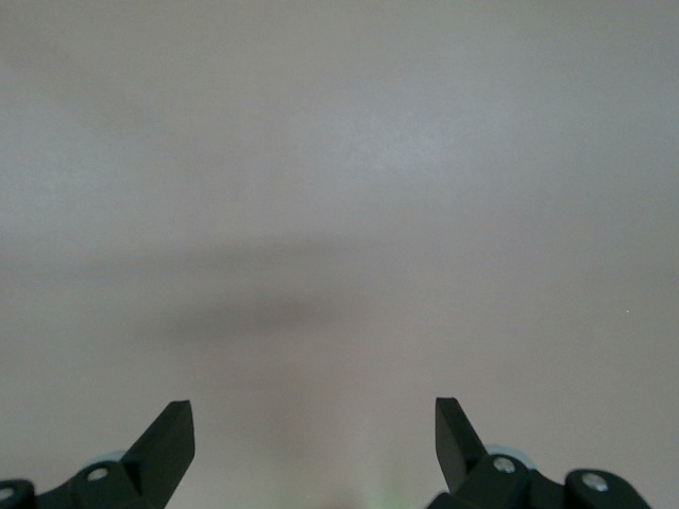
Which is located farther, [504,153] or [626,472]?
[626,472]

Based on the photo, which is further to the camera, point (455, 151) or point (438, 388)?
point (438, 388)

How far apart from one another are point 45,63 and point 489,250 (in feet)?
2.272

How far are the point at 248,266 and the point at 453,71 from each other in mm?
406

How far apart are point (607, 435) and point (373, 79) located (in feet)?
2.205

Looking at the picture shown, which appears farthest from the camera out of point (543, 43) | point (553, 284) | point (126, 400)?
point (126, 400)

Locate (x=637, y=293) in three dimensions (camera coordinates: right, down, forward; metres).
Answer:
(0.454, 0.060, 0.618)

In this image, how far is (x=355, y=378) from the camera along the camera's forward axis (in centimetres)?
65.3

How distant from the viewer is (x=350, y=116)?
58.3 centimetres

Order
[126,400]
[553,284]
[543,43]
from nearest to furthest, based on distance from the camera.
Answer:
[543,43]
[553,284]
[126,400]

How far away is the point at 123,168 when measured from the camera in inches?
23.72

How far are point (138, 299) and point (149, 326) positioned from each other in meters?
0.047

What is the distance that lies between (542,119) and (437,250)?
0.772ft

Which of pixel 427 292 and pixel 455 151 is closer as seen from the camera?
pixel 455 151

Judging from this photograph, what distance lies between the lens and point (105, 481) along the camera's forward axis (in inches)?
3.96

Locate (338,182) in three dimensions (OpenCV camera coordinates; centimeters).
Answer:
(-0.2, -10.5, 60.0)

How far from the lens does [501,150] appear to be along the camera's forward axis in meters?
0.586

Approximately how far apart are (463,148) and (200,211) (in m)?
0.396

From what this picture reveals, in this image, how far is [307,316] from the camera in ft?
2.090

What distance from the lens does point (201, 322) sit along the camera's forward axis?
2.107 feet

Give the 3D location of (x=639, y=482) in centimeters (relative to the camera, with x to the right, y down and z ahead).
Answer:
(49.9, 38.1, 67.5)

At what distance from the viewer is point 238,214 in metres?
0.611

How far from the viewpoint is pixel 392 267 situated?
0.620 metres
